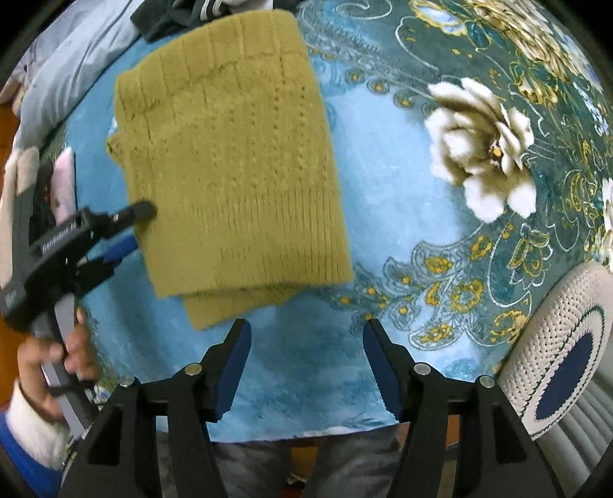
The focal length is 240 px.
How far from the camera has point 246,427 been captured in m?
0.292

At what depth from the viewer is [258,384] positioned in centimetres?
27.0

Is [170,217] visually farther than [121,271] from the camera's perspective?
No

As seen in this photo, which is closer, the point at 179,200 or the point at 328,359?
the point at 179,200

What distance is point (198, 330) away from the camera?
24.2 centimetres

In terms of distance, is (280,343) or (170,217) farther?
(280,343)

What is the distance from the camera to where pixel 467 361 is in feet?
0.754

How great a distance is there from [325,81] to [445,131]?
0.136m

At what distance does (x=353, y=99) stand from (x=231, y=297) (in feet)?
0.770

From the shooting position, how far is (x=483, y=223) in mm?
202

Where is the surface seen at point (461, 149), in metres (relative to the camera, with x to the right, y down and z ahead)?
(0.164, -0.119, 0.187)

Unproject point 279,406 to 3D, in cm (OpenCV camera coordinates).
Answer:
(-3.4, 19.4, 27.4)

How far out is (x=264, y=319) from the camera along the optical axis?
0.818 ft

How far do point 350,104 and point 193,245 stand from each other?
20.6cm

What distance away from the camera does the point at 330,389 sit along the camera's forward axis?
10.23 inches

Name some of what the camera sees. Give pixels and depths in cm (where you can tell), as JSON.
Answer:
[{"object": "blue floral blanket", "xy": [383, 214], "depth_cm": 21.6}, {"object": "olive sweater", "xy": [229, 161]}]

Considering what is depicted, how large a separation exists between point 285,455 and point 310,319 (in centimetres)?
33.4

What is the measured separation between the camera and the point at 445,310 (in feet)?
0.740
